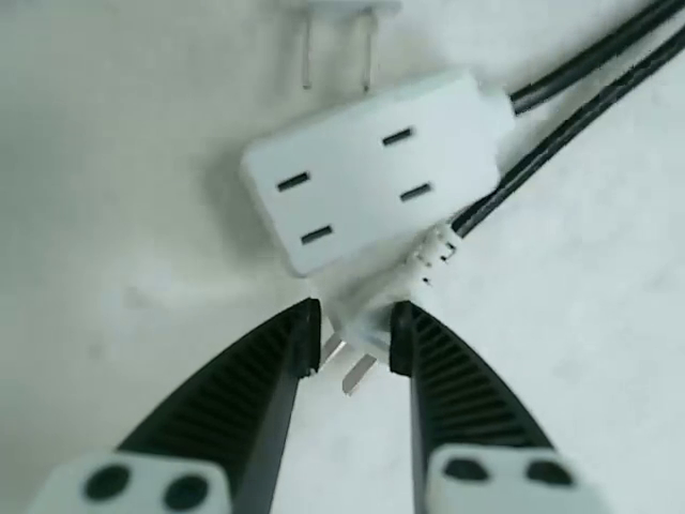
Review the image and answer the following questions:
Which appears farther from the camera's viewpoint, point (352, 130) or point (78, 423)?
point (78, 423)

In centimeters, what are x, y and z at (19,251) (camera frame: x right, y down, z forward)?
(-8.5, -0.2, 12.4)

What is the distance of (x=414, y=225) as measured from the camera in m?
0.100

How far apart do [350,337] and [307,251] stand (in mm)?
39

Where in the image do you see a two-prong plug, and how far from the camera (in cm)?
(367, 308), 12.9 cm

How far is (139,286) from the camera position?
128 mm

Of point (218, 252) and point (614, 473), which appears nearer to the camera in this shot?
point (218, 252)

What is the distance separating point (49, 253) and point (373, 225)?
86mm

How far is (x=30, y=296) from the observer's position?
129mm

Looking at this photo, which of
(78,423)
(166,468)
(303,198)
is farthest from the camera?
(78,423)

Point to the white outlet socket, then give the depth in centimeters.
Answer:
(365, 170), 9.4 centimeters

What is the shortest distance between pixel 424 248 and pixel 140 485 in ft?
0.265

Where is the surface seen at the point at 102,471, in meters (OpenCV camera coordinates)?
(-0.037, 0.032, 0.072)

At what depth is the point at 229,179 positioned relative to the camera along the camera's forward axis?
0.116 meters

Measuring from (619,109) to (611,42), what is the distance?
0.053ft

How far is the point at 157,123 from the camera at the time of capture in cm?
11.1

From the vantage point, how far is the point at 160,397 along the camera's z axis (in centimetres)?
14.4

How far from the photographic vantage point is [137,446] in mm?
80

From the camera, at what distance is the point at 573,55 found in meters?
0.105
